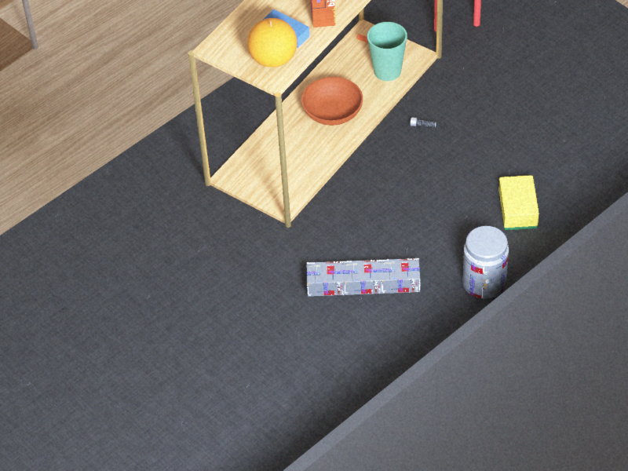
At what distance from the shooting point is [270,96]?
330.6cm

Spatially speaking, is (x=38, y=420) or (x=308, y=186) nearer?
(x=38, y=420)

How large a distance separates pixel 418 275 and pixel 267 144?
1.367 feet

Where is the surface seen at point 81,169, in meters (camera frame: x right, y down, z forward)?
(-0.576, -0.162, 4.467)

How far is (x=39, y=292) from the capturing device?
119.67 inches

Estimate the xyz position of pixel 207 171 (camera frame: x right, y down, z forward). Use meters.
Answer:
(-0.185, -0.111, 3.146)

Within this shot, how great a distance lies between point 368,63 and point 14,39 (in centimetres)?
167.3

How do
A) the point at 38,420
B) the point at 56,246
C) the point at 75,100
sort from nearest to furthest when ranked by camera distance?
the point at 38,420 → the point at 56,246 → the point at 75,100

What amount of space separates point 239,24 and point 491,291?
603 mm

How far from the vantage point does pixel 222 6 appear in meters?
4.817

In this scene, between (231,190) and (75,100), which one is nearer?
(231,190)

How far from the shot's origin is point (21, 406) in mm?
2895

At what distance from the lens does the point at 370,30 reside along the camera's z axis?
10.715 ft

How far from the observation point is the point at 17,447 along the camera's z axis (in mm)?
2845

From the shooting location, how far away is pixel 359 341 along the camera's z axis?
2950mm

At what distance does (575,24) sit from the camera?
3394 mm

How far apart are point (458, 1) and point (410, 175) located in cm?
44.8
